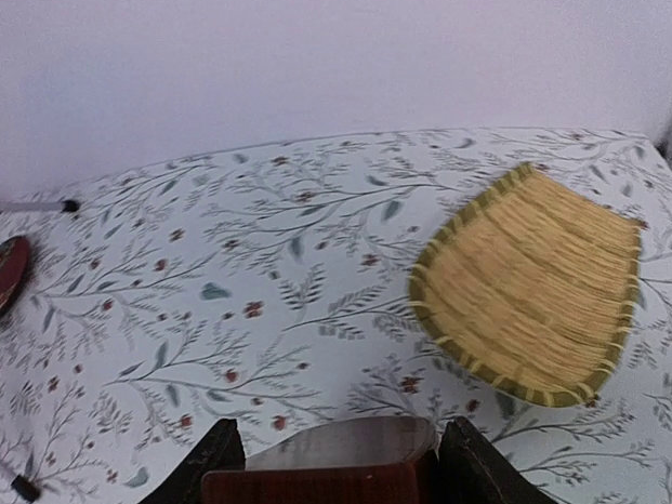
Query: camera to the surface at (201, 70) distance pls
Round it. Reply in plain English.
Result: It's roughly 0.36 m from the lens.
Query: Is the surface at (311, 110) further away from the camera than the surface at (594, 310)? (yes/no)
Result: yes
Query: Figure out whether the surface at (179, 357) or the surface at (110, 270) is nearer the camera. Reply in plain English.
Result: Going with the surface at (179, 357).
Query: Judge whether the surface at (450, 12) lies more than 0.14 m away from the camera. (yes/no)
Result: yes
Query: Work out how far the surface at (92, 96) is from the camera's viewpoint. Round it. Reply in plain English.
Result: Looks like 0.38 m.
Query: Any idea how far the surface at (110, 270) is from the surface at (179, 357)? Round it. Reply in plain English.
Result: They're about 0.16 m apart.
